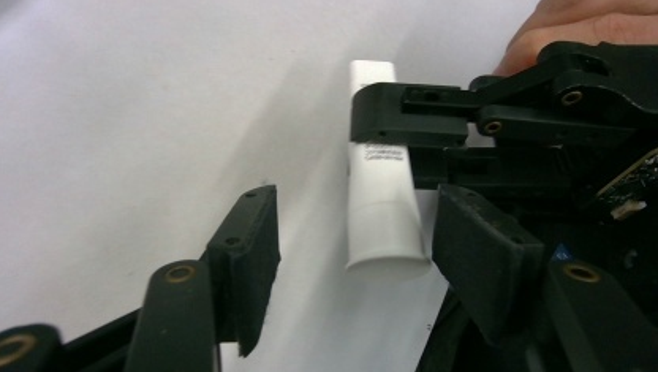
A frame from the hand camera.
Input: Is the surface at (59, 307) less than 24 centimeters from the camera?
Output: Yes
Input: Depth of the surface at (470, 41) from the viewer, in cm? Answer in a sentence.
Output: The surface at (470, 41) lies at roughly 25.1 centimeters from the camera.
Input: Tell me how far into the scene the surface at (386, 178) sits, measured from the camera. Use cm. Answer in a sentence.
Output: Looking through the camera, the surface at (386, 178) is about 10.7 centimeters away.
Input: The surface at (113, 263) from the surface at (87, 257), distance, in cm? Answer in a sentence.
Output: Measured in 3D, the distance from the surface at (113, 263) to the surface at (87, 257) is 1.0 centimeters.
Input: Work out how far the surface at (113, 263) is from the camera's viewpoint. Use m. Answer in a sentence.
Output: The camera is separated from the surface at (113, 263) by 0.148 meters.
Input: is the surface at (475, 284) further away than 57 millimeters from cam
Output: Yes
